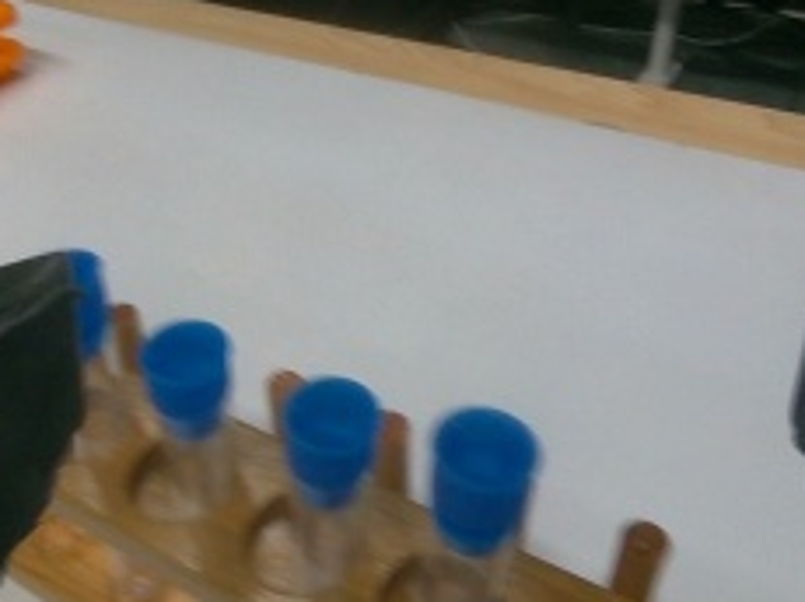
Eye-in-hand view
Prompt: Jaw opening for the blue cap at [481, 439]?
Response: 1.3 centimetres

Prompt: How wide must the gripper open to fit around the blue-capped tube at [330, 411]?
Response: 1.2 centimetres

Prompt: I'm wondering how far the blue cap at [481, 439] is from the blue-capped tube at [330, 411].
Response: 2.6 centimetres

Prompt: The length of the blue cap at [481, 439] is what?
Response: 2.1 centimetres

